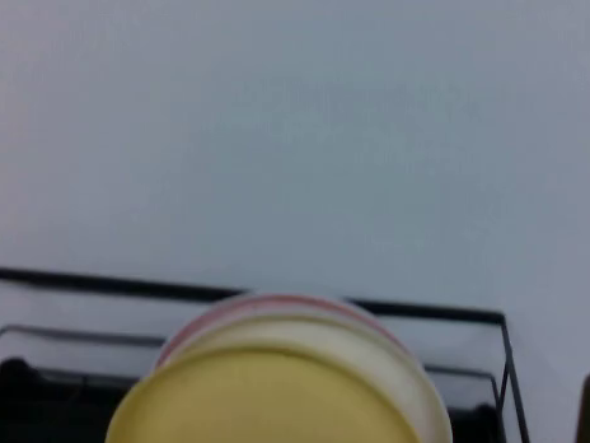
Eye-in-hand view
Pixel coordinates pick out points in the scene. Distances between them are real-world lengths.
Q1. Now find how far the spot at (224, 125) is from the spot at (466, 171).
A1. roughly 16.4 cm

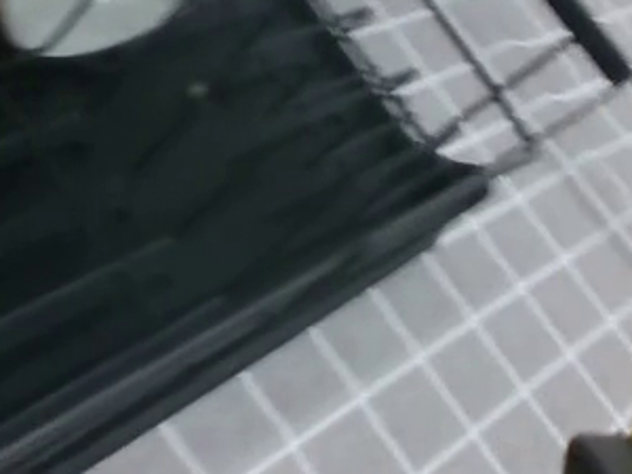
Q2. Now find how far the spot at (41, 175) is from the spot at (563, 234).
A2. roughly 32.2 cm

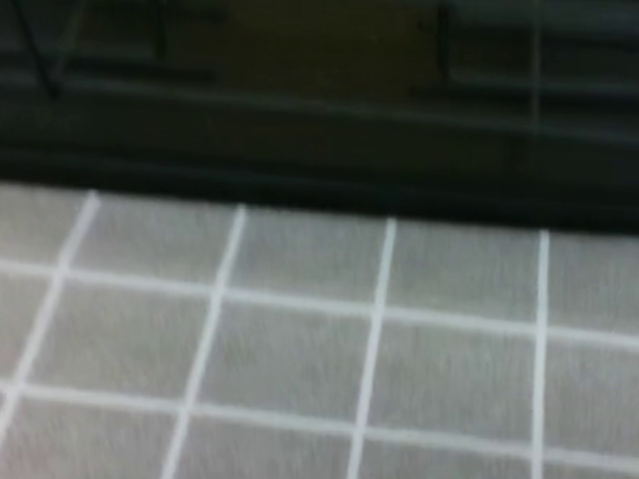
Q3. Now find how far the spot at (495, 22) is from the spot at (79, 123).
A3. roughly 14.4 cm

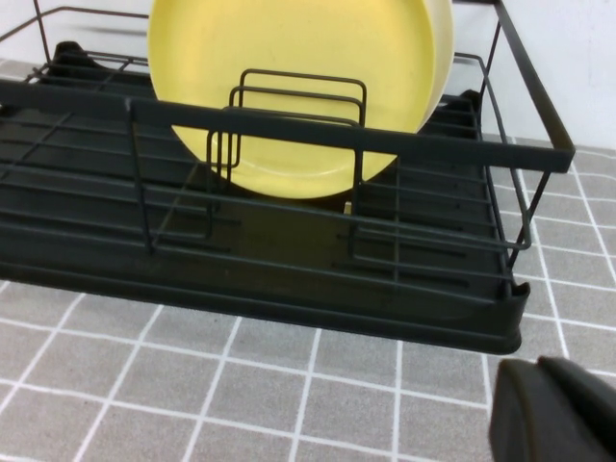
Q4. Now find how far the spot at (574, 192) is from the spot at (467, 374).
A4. roughly 24.2 cm

